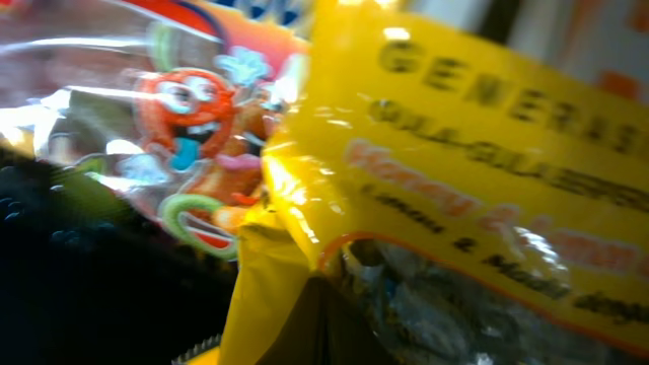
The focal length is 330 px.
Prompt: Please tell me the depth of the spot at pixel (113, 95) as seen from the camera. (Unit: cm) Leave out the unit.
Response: 8.5

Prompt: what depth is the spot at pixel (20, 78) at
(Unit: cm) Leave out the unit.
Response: 8.1

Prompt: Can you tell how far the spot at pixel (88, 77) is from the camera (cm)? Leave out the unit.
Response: 8.3

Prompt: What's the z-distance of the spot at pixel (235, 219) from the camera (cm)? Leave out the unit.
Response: 9.3

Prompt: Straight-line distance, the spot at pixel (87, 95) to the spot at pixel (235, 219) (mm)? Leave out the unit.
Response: 50

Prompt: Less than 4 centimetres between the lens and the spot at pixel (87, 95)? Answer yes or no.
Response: No.

